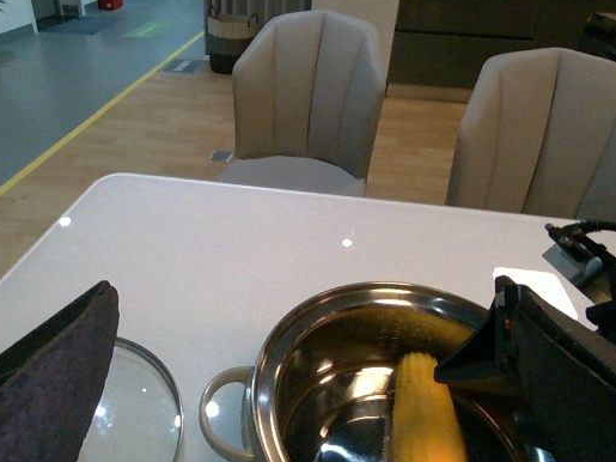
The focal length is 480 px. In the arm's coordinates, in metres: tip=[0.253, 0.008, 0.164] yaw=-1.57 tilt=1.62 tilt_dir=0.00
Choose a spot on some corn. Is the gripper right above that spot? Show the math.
Corn: pixel (426, 424)
Spot straight below the gripper: below the image
Offset right in the image ≈ 0.118 m
Offset up in the image ≈ 0.161 m
Image right, in the arm's axes = (cos(yaw), sin(yaw)) = (cos(-1.57), sin(-1.57)) = (0.001, -1.000)
Image up, in the arm's axes = (-sin(yaw), cos(yaw)) = (1.000, 0.001)
Move = offset right * image right + offset up * image up = 0.118 * (0.001, -1.000) + 0.161 * (1.000, 0.001) = (0.161, -0.118) m
Target = tip + move = (0.253, 0.008) + (0.161, -0.118) = (0.414, -0.110) m
Distance to move = sqrt(0.161^2 + (-0.118)^2) = 0.200 m
Lined up (within 0.02 m)? 0.200 >= 0.02, so no
